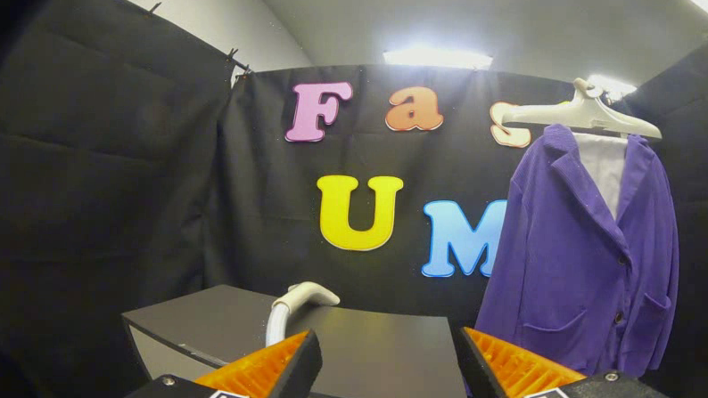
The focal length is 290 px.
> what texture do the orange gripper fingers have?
ribbed, with parallel ridges
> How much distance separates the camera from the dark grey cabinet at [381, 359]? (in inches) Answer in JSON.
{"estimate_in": 14.4}
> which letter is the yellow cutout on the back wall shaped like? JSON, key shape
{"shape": "U"}
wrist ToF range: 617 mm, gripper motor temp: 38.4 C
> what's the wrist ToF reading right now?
617 mm
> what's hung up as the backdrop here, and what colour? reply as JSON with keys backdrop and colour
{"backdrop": "fabric curtain", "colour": "black"}
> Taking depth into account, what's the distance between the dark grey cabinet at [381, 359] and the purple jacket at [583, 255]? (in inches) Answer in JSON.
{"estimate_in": 14.8}
